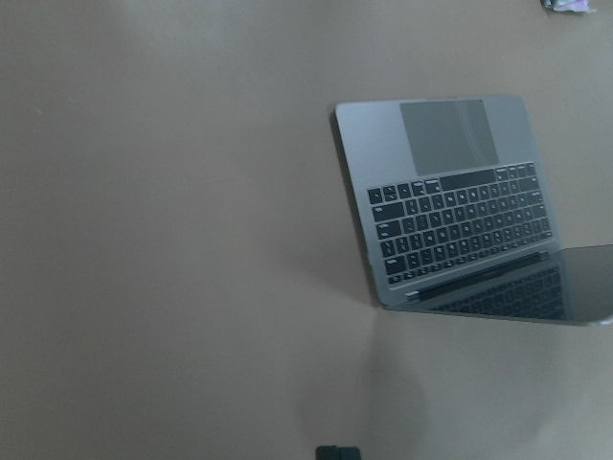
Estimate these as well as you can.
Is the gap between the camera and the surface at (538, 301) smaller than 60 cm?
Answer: Yep
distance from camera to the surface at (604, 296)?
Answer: About 31.8 cm
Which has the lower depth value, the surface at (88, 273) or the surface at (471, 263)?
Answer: The surface at (88, 273)
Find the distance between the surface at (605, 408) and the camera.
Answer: About 59.6 cm
